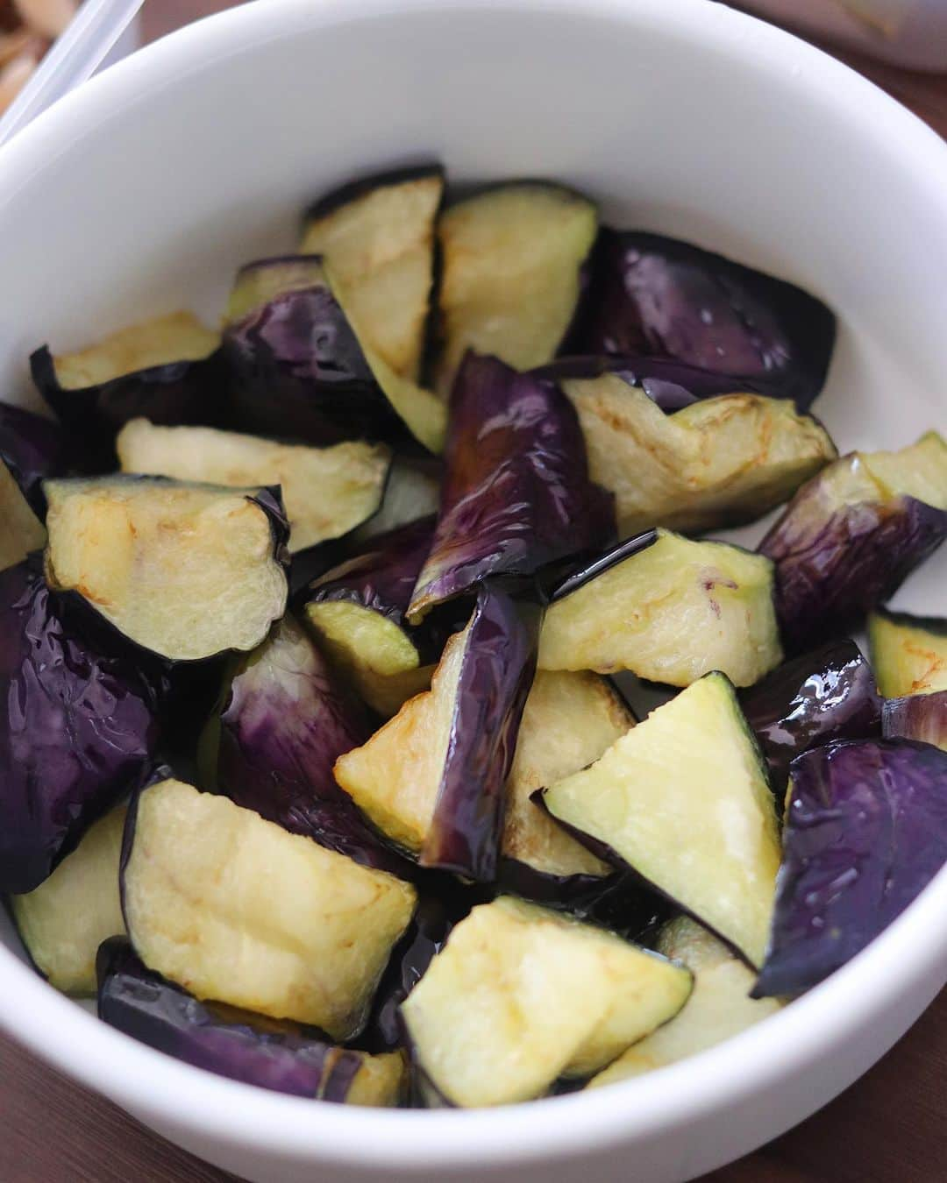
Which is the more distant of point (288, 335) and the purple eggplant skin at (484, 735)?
point (288, 335)

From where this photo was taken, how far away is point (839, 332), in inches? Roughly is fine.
13

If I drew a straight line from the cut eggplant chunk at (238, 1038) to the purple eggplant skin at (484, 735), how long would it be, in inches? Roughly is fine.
2

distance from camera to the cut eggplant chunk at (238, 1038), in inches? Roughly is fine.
10

